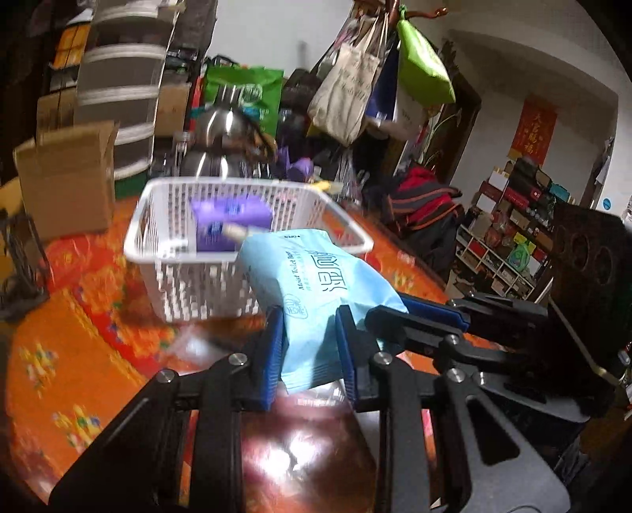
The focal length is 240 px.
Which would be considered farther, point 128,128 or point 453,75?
point 453,75

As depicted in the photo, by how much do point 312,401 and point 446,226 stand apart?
798mm

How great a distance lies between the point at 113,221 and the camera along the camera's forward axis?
1.270 feet

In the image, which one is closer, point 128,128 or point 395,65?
point 128,128

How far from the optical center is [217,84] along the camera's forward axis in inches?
33.93

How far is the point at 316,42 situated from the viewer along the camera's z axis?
3.671 ft

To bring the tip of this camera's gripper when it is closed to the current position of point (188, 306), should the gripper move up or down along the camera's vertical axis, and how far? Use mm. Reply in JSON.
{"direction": "down", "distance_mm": 30}

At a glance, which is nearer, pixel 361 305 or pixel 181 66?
pixel 361 305

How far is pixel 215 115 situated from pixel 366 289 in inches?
17.36

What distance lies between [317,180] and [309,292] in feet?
2.380

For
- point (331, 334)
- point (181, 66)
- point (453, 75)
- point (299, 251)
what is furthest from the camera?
point (453, 75)

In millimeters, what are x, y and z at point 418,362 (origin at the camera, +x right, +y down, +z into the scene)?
(156, 161, 297)

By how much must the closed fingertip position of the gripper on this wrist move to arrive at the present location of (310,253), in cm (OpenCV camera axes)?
(0.1, -3.3, 1.6)

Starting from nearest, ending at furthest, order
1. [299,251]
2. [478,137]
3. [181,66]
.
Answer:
[299,251] < [181,66] < [478,137]

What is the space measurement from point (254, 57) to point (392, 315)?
150.0cm

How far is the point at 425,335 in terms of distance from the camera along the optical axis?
0.114m

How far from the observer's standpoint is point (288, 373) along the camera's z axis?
10.6 cm

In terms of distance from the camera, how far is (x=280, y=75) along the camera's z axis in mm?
934

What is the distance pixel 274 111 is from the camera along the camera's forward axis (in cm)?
102.4

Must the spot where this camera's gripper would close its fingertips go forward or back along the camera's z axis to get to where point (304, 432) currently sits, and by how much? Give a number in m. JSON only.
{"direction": "forward", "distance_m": 0.079}

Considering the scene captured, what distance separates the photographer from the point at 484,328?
0.127 metres

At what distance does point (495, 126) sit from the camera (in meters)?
2.106

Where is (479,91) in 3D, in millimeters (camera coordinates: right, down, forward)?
(2172, -2028, 2015)

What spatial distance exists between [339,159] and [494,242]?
2289mm

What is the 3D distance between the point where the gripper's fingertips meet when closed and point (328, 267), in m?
0.028

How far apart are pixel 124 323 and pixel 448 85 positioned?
1.096 meters

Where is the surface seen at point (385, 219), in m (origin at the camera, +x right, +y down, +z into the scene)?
(0.301, -0.123, 0.930)
